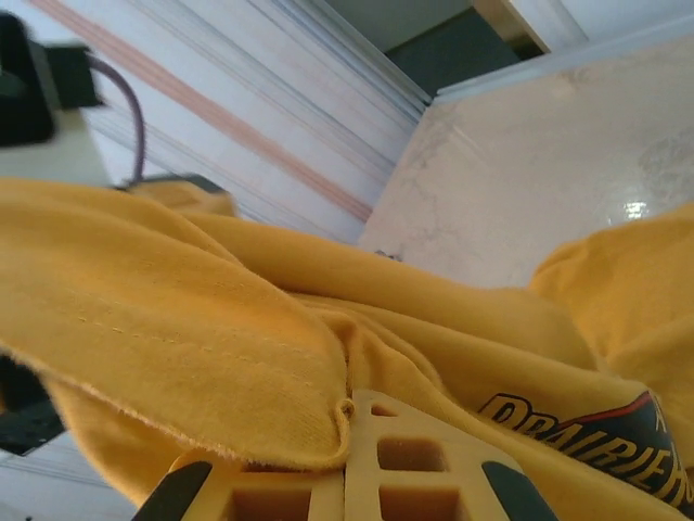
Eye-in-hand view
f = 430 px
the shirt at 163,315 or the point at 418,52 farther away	the point at 418,52
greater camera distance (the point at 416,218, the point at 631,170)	the point at 416,218
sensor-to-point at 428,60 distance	288.8 cm
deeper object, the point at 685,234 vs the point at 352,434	the point at 685,234
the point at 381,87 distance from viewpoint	82.6 cm
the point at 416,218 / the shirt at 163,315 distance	61.8 cm
